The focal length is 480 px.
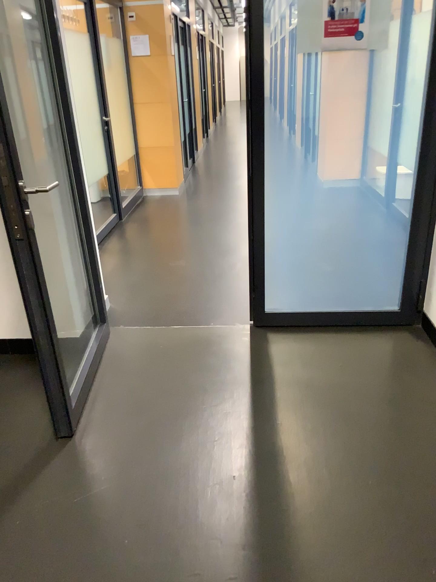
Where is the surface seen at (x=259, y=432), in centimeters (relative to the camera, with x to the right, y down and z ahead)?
(18, 62, 202)

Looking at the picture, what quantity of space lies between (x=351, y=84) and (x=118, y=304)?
1900 millimetres

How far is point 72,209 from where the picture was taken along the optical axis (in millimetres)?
2430

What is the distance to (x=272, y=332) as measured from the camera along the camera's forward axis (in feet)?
9.06

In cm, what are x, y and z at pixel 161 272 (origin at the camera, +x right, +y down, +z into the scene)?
(-42, -9, 365)

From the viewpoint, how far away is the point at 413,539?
1539mm

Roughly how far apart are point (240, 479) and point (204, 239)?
2.83m

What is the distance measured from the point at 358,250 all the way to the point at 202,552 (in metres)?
1.70

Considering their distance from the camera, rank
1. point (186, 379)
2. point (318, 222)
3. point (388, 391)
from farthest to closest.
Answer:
point (318, 222) → point (186, 379) → point (388, 391)

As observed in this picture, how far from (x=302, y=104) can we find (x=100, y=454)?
6.00ft

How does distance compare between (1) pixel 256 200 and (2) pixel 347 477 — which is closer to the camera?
(2) pixel 347 477

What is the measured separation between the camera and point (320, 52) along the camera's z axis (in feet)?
7.31

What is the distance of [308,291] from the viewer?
108 inches

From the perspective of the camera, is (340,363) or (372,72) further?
(340,363)

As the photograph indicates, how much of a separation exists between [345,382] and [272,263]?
0.74m

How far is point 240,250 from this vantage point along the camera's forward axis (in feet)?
13.3

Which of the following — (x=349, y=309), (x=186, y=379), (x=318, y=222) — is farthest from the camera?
(x=349, y=309)

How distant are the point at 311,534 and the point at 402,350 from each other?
50.6 inches

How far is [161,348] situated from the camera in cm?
267

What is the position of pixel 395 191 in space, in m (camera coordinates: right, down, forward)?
(0.91, -0.48, 2.45)

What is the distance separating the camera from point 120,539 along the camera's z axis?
5.17 ft

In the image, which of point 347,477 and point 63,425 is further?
point 63,425

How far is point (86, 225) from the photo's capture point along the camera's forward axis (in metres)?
2.56
